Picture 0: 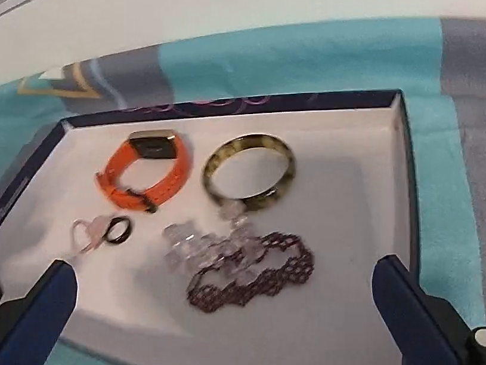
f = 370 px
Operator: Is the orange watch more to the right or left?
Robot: left
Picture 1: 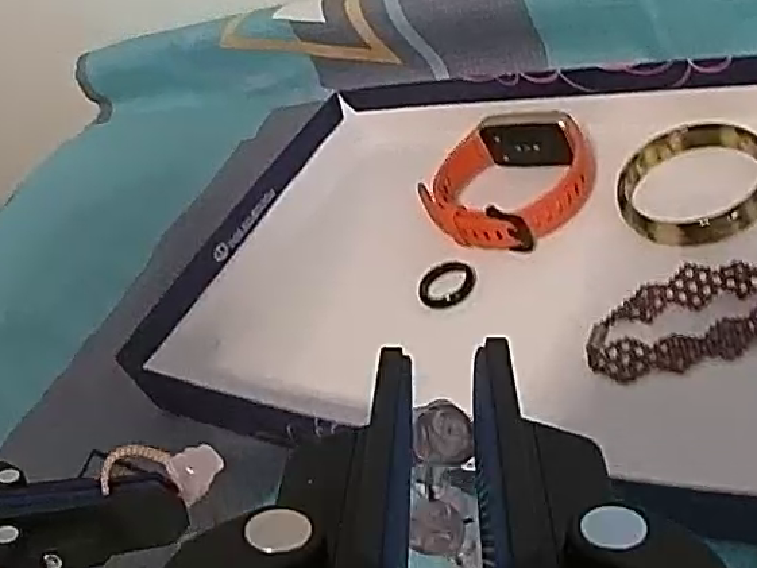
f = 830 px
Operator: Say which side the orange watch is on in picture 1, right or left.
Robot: right
